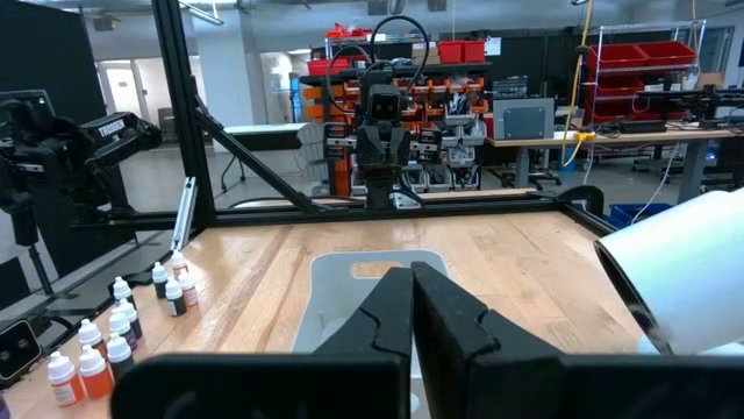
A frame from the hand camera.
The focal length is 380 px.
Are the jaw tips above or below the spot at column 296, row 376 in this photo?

Above.

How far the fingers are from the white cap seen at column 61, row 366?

37.1 centimetres.

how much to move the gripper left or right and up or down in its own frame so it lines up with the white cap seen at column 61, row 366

Left: 28.0 centimetres, then down: 18.2 centimetres.

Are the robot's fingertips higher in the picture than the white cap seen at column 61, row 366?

Yes.

